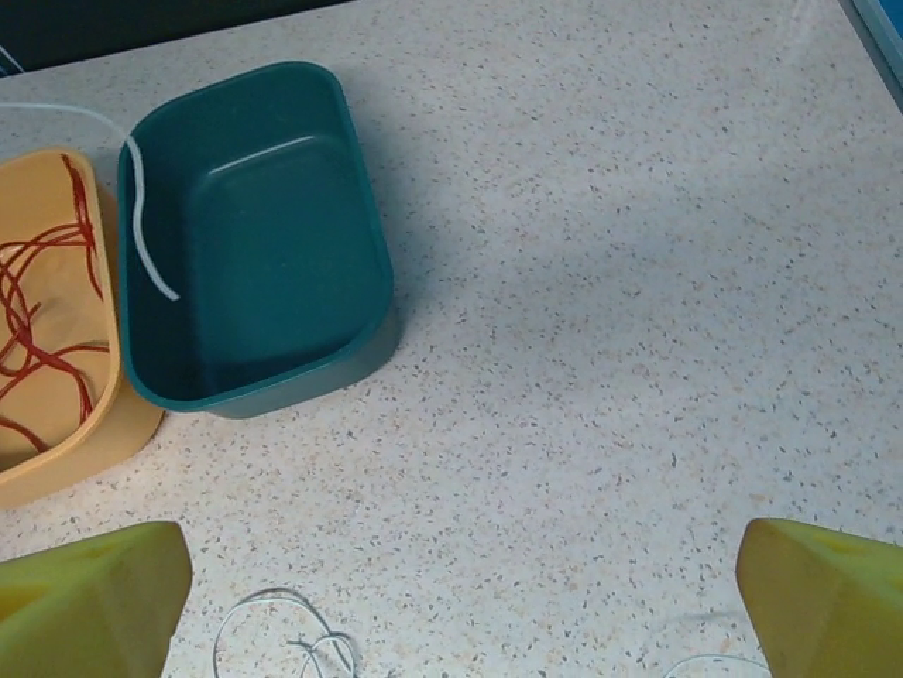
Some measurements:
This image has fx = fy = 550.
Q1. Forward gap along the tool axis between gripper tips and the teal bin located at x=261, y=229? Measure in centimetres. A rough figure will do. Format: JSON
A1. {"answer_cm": 34}

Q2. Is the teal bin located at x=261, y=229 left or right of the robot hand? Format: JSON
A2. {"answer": "left"}

